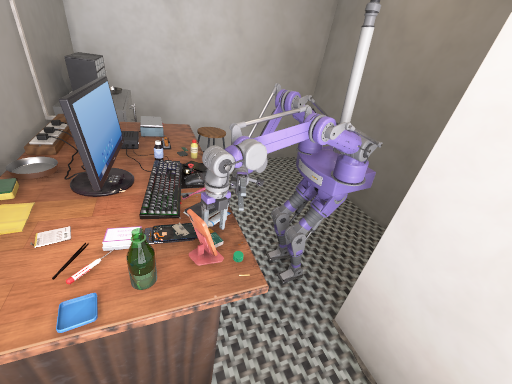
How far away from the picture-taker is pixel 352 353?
4.115 feet

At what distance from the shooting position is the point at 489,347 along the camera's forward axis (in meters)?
0.735

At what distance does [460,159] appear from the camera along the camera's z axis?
0.769 metres

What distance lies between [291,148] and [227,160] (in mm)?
3042

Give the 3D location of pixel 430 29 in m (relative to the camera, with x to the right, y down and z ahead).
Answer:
(1.377, -1.282, 1.824)

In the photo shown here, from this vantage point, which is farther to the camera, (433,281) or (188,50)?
(188,50)

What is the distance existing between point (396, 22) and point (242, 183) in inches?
92.06

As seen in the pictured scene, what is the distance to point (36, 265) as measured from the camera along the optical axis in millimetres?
596

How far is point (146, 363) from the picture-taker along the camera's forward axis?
67.8cm

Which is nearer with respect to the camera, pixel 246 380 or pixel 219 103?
pixel 246 380

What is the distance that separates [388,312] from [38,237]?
1.363m

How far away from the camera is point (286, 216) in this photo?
1507 millimetres

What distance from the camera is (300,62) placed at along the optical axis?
9.429ft

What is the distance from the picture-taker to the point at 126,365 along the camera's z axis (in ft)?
2.118

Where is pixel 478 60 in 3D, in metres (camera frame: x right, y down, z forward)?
(1.515, -0.895, 1.574)

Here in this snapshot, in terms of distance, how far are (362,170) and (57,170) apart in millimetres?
1341

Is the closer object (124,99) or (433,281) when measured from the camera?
(433,281)

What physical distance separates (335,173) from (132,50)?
228.2 centimetres

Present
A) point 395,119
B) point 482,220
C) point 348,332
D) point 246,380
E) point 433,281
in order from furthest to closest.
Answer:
point 395,119, point 348,332, point 246,380, point 433,281, point 482,220

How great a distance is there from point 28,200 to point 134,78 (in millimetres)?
1983

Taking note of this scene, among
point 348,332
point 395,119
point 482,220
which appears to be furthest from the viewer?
point 395,119

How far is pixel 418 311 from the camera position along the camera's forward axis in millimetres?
934

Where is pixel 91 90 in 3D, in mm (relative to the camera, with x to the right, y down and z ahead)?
(-542, -335, 762)
